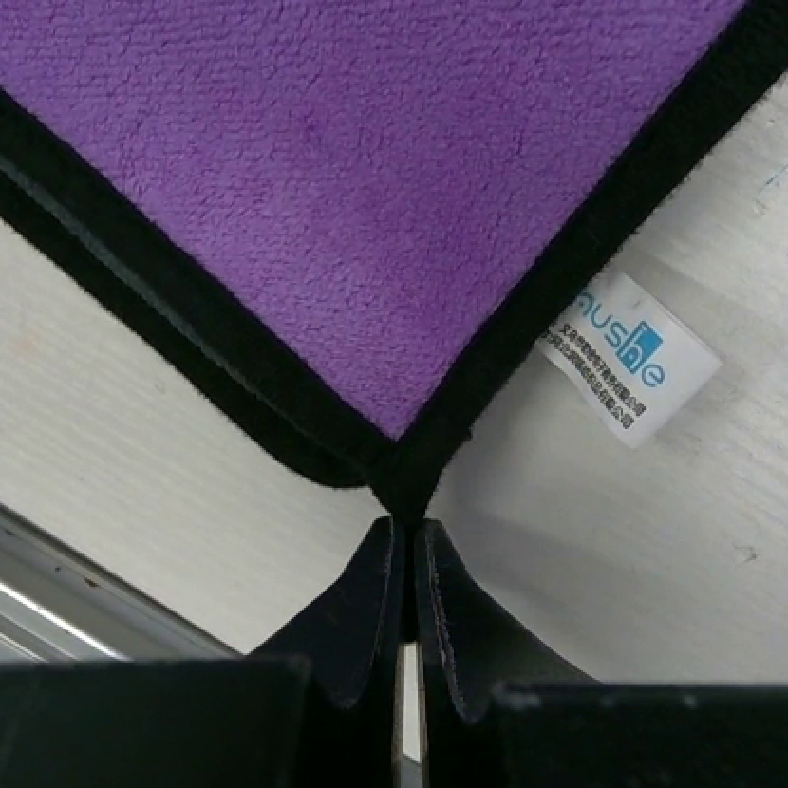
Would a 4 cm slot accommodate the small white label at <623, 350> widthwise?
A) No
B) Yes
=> B) Yes
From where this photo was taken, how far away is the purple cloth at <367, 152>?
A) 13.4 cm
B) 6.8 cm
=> A) 13.4 cm
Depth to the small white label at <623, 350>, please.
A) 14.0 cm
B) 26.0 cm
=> A) 14.0 cm
